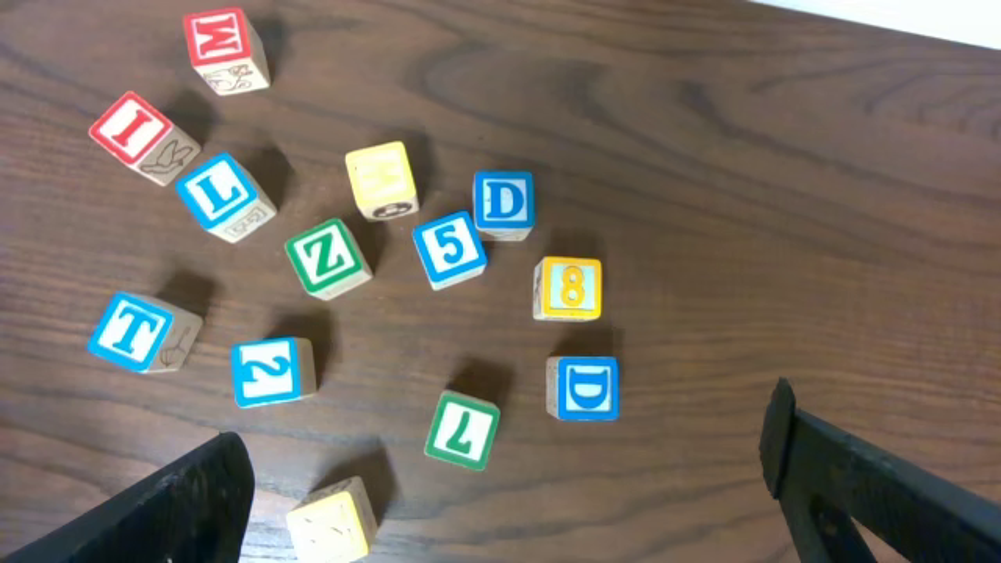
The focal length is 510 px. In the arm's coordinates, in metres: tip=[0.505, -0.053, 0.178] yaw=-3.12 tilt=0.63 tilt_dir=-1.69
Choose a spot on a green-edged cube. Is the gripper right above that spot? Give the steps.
Green-edged cube: pixel (466, 416)
Going straight down, the gripper lands at: (465, 412)
Gap right in the picture ≈ 0.001 m
Gap up in the picture ≈ -0.002 m
Picture right, in the arm's axes = (cos(yaw), sin(yaw)) = (cos(-3.12), sin(-3.12)) = (-1.000, -0.022)
Picture up, in the arm's axes = (-sin(yaw), cos(yaw)) = (0.022, -1.000)
Move = gap right × picture right + gap up × picture up = 0.001 × (-1.000, -0.022) + (-0.002) × (0.022, -1.000) = (-0.001, 0.002) m
New position = tip + move = (0.505, -0.053) + (-0.001, 0.002) = (0.504, -0.051) m
Distance to move = √((-0.001)² + 0.002²) = 0.002 m
Lined up (within 0.02 m)? 0.002 < 0.02, so yes
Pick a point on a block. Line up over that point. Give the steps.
Block: pixel (133, 132)
Going straight down, the gripper lands at: (465, 412)
Gap right in the picture ≈ -0.167 m
Gap up in the picture ≈ 0.134 m
Picture right, in the arm's axes = (cos(yaw), sin(yaw)) = (cos(-3.12), sin(-3.12)) = (-1.000, -0.022)
Picture up, in the arm's axes = (-sin(yaw), cos(yaw)) = (0.022, -1.000)
Move = gap right × picture right + gap up × picture up = -0.167 × (-1.000, -0.022) + 0.134 × (0.022, -1.000) = (0.170, -0.130) m
New position = tip + move = (0.505, -0.053) + (0.170, -0.130) = (0.675, -0.183) m
Distance to move = √(0.170² + (-0.130)²) = 0.214 m
Already lined up (within 0.02 m)? 0.214 ≥ 0.02, so no
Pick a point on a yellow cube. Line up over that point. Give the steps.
Yellow cube: pixel (380, 174)
Going straight down, the gripper lands at: (465, 412)
Gap right in the picture ≈ -0.045 m
Gap up in the picture ≈ 0.118 m
Picture right, in the arm's axes = (cos(yaw), sin(yaw)) = (cos(-3.12), sin(-3.12)) = (-1.000, -0.022)
Picture up, in the arm's axes = (-sin(yaw), cos(yaw)) = (0.022, -1.000)
Move = gap right × picture right + gap up × picture up = -0.045 × (-1.000, -0.022) + 0.118 × (0.022, -1.000) = (0.048, -0.117) m
New position = tip + move = (0.505, -0.053) + (0.048, -0.117) = (0.553, -0.170) m
Distance to move = √(0.048² + (-0.117)²) = 0.126 m
Already lined up (within 0.02 m)? 0.126 ≥ 0.02, so no
